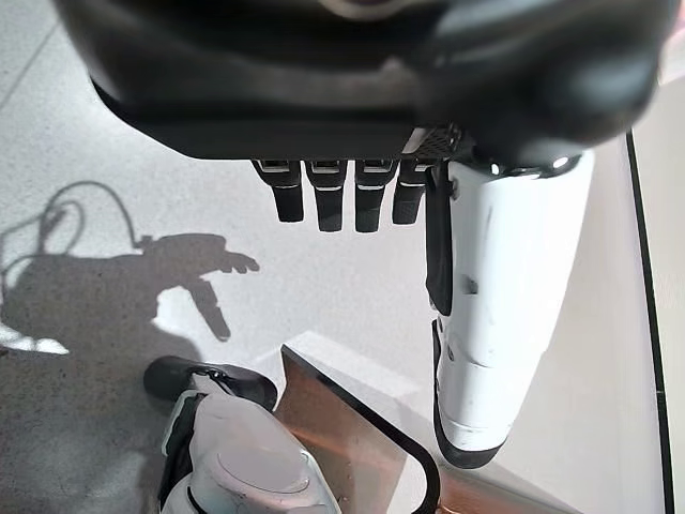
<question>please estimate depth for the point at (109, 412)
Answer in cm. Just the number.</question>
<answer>41.8</answer>
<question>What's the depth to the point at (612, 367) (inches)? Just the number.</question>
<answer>51.5</answer>
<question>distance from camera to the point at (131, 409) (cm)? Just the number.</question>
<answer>43.1</answer>
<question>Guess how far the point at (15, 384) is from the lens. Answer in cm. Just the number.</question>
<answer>37.5</answer>
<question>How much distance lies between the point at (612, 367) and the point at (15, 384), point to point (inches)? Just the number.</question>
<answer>66.0</answer>
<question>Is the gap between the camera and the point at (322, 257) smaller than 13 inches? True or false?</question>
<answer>False.</answer>
